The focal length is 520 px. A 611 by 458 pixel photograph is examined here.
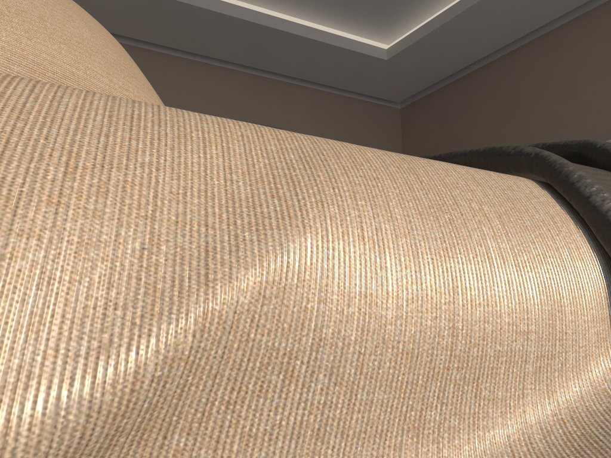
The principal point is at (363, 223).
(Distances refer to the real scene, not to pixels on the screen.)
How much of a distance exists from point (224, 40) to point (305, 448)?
376cm

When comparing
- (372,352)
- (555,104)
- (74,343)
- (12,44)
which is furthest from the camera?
(555,104)

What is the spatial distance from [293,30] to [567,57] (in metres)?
1.83

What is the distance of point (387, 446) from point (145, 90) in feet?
2.05

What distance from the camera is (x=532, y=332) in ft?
1.05

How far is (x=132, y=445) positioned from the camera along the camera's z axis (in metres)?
0.20

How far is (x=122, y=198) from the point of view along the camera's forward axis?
22 centimetres

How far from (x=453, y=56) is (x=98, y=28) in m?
3.46

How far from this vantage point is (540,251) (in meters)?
0.35

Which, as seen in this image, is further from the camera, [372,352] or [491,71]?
[491,71]

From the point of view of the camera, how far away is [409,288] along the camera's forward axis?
0.28 meters

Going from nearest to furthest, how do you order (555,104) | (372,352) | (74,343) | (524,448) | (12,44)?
1. (74,343)
2. (372,352)
3. (524,448)
4. (12,44)
5. (555,104)

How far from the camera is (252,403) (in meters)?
0.23

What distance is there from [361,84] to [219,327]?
166 inches

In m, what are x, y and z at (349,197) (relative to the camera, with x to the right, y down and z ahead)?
(-0.01, -0.01, 0.29)

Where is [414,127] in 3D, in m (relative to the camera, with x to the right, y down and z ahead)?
(0.45, -0.83, 4.52)

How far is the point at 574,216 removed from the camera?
41 cm

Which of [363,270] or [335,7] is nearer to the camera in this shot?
[363,270]

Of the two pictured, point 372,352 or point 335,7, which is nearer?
point 372,352

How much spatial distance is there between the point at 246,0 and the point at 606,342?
362 cm

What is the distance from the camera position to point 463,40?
12.1 ft

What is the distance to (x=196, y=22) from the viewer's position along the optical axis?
11.2ft

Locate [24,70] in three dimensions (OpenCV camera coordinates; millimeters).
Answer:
(-342, -155, 530)
